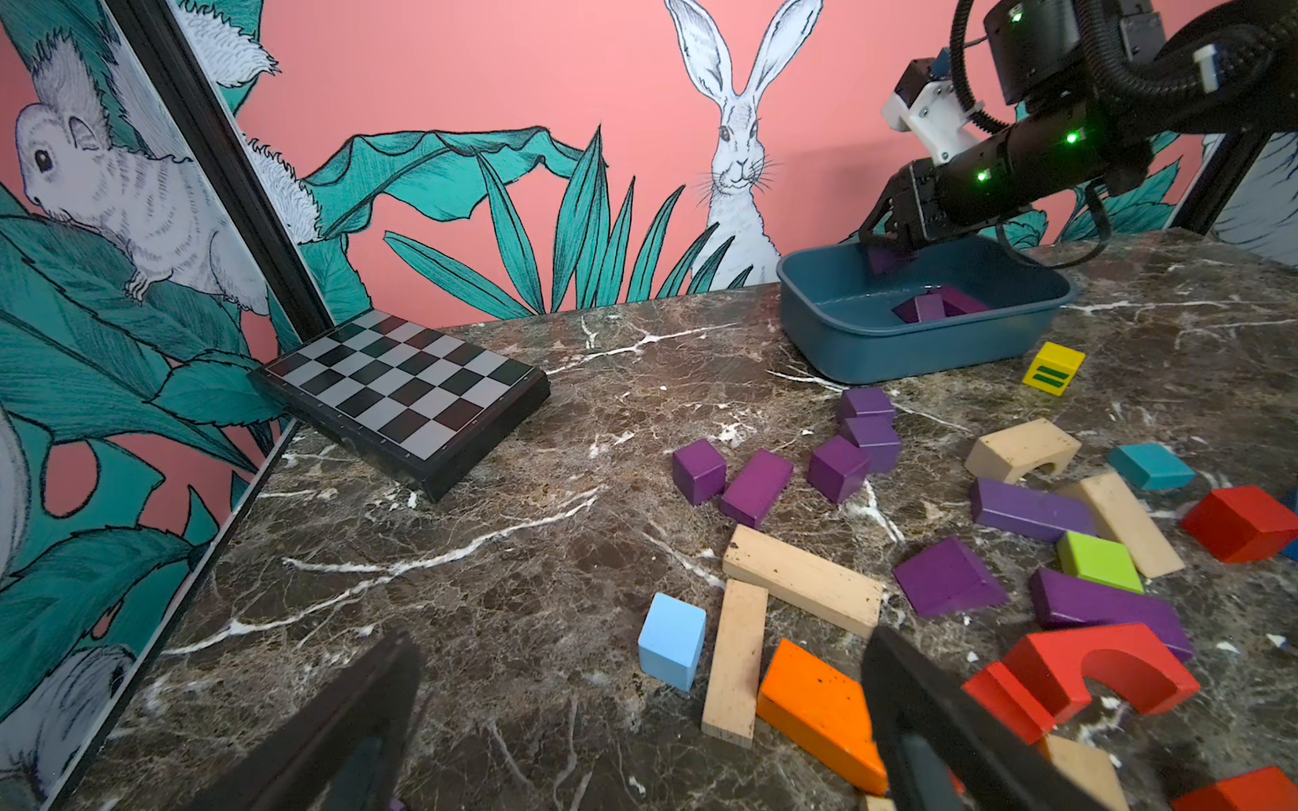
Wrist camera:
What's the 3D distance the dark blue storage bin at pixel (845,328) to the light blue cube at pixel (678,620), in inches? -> 10 in
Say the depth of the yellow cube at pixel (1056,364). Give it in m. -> 0.38 m
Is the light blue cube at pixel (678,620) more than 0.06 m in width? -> no
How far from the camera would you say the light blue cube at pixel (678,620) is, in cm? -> 24 cm
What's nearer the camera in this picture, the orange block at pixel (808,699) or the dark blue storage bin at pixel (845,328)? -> the orange block
